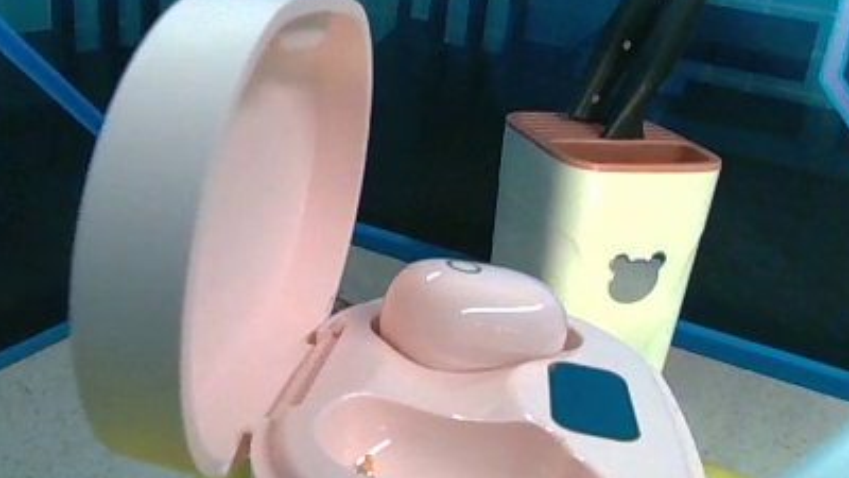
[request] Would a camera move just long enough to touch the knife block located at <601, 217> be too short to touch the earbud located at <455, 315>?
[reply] no
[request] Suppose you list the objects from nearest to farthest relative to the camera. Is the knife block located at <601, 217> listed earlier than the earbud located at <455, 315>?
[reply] no
